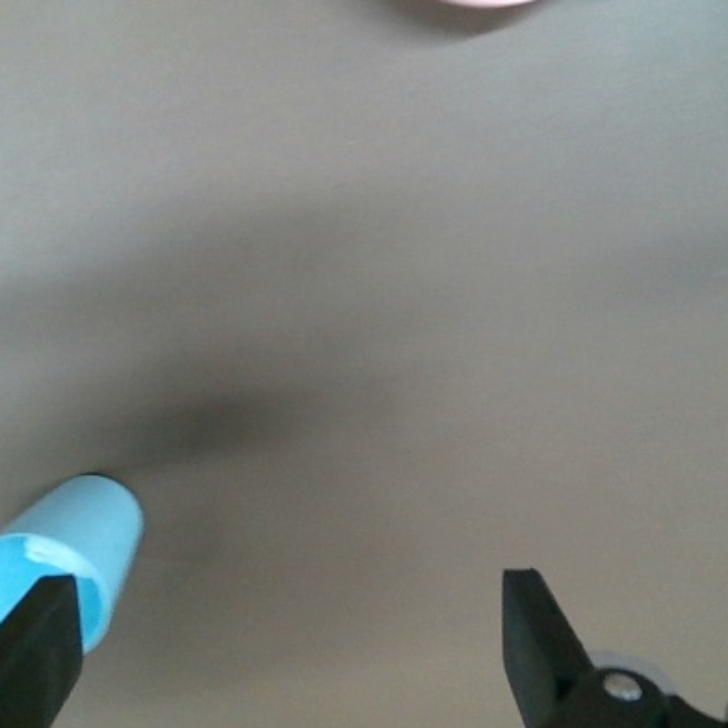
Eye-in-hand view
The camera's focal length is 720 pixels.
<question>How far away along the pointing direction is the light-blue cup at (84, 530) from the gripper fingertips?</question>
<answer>20.7 cm ahead.</answer>
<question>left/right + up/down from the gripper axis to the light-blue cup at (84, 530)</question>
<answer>The gripper should go 12.3 cm to the left and 7.6 cm down.</answer>
